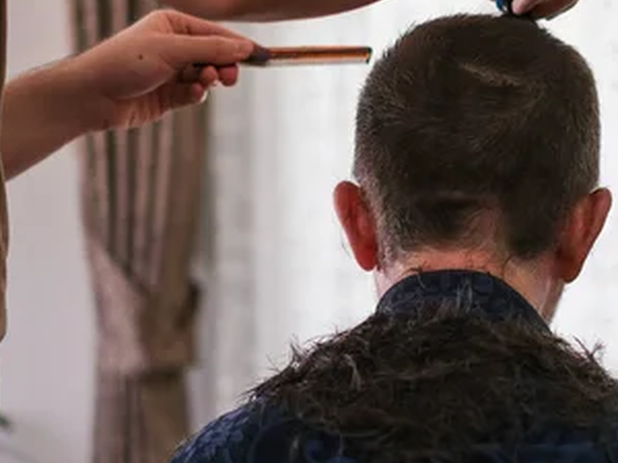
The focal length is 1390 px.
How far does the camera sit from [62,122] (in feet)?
5.08

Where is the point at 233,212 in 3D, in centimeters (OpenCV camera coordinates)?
(-17, -4, 311)

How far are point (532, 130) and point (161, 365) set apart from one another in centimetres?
201

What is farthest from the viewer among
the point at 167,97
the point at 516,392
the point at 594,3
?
the point at 594,3

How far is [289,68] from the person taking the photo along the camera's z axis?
119 inches

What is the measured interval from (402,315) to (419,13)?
191 centimetres

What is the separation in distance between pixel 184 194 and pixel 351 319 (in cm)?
46

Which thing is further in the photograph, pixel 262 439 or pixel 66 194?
pixel 66 194

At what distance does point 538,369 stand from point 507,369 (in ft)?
0.08

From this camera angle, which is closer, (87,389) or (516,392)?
(516,392)

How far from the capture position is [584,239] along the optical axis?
1.22 metres

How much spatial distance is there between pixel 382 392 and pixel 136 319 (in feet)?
6.72

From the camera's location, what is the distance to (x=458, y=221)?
3.87 ft

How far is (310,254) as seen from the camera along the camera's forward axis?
3076 mm

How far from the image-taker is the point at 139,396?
10.2 ft

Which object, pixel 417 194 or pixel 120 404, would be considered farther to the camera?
pixel 120 404

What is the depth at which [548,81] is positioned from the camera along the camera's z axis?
119cm

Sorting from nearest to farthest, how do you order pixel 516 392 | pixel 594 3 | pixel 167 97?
pixel 516 392 → pixel 167 97 → pixel 594 3

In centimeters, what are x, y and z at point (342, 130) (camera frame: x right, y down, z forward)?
(7, -22, 304)

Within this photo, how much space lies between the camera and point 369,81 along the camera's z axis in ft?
4.05

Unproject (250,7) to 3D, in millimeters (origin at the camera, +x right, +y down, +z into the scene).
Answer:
(-39, -148, 915)

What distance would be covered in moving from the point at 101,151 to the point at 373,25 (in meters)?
0.66

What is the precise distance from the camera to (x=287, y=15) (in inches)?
37.4
